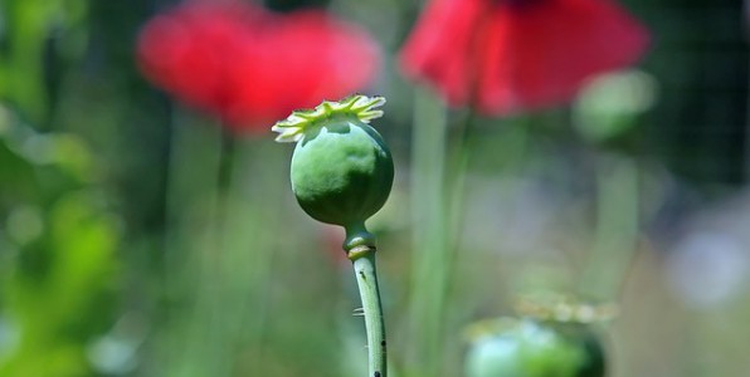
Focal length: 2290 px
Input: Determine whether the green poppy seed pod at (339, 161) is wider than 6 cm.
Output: no
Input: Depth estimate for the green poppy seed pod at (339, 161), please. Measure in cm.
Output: approx. 74.3 cm
